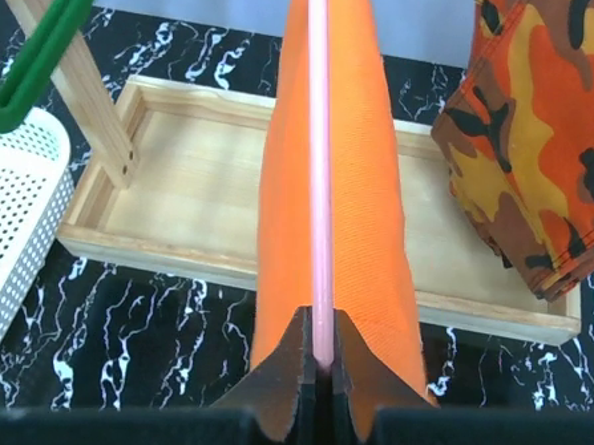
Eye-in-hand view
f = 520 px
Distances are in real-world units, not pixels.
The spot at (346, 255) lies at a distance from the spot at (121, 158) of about 50 cm.
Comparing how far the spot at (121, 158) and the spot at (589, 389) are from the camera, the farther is the spot at (121, 158).
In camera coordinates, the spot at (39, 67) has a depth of 28 cm.
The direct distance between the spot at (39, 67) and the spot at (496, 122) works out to 35 cm.
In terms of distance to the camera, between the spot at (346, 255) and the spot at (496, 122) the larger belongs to the spot at (496, 122).
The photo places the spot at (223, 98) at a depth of 66 cm.
